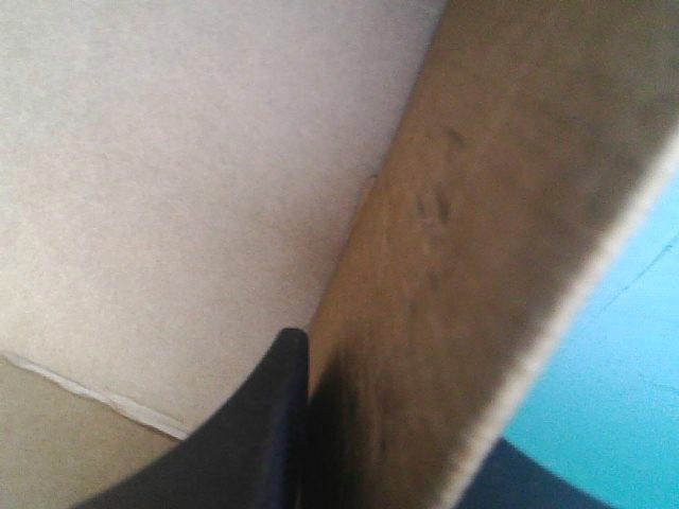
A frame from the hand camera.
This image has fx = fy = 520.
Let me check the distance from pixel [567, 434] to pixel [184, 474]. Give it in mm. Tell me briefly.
approx 150 mm
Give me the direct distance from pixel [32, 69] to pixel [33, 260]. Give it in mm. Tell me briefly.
It's about 61 mm.
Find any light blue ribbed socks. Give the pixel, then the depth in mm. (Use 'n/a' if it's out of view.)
n/a
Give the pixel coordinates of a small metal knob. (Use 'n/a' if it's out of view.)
n/a
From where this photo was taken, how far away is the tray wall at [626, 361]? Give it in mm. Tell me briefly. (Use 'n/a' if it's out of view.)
It's 167 mm away.
